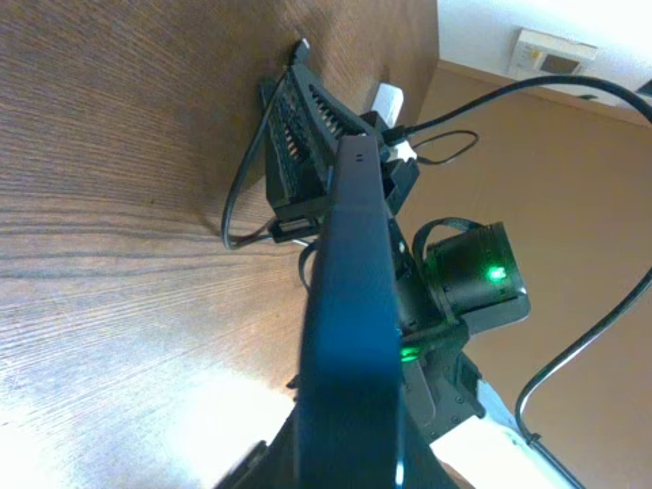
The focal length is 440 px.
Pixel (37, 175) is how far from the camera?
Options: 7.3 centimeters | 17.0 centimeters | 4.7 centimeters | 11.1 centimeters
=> 17.0 centimeters
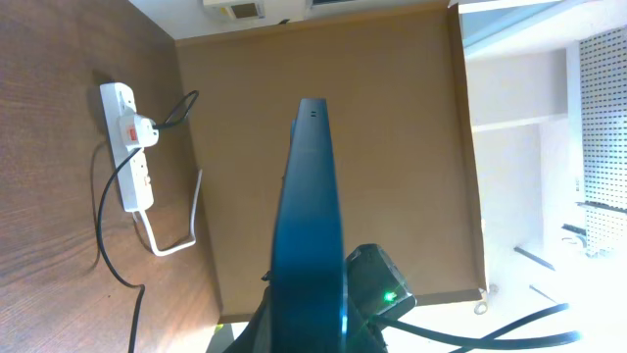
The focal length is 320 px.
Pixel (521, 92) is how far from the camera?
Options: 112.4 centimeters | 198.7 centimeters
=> 198.7 centimeters
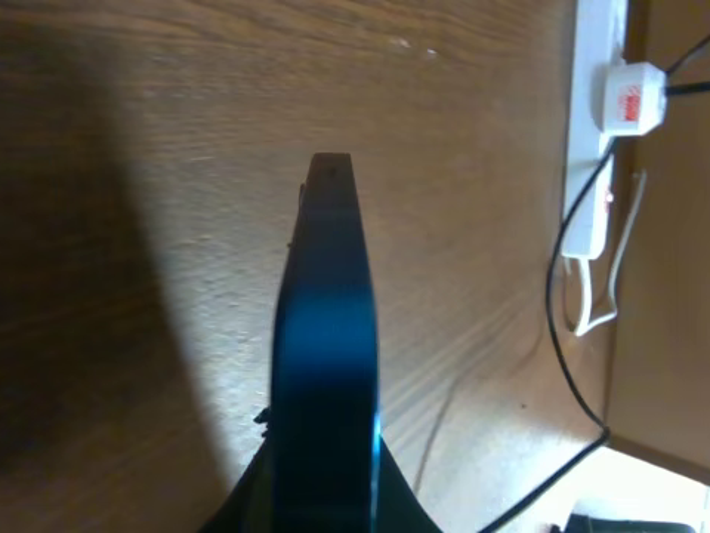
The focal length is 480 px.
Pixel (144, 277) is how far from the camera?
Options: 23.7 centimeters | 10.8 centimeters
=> 10.8 centimeters
